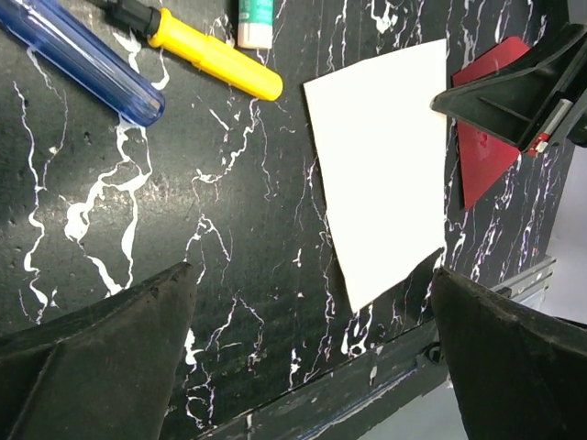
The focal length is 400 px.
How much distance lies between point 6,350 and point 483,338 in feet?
0.341

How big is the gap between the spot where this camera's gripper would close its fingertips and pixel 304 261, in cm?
17.6

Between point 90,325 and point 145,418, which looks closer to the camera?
point 90,325

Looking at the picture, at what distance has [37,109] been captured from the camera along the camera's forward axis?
19.0cm

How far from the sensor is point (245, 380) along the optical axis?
0.322m

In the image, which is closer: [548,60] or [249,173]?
[249,173]

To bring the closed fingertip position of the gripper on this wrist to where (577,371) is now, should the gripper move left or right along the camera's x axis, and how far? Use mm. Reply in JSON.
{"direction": "right", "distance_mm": 40}

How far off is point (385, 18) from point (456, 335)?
0.874 feet

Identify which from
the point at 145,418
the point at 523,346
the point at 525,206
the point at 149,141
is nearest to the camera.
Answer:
the point at 523,346

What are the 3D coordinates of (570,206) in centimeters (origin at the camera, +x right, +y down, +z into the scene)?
(50.7, -2.4, 68.8)

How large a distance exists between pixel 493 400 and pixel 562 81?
0.984 ft

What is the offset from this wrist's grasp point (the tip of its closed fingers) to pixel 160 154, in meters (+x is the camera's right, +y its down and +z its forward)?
(-0.082, -0.056, 0.081)

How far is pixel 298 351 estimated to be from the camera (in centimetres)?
35.3

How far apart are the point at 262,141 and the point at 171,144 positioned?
6.2 centimetres

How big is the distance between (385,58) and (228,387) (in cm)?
28.9

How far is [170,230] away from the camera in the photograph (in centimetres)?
24.6

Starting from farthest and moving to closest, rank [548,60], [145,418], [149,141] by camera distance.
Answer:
[548,60]
[149,141]
[145,418]

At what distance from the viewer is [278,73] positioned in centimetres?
26.0

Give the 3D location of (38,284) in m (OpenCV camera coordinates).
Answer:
(-0.131, 0.033, 0.210)

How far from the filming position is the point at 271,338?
0.326 m

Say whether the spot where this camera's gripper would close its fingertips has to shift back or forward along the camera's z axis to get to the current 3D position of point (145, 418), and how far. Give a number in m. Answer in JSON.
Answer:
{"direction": "back", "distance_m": 0.038}

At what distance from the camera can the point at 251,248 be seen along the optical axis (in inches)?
11.34

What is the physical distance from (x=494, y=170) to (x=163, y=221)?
41.4 centimetres

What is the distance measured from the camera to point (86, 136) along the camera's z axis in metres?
0.205

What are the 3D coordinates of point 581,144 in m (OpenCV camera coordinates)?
(0.251, -0.066, 0.327)

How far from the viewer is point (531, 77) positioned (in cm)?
30.8

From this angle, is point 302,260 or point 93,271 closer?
point 93,271
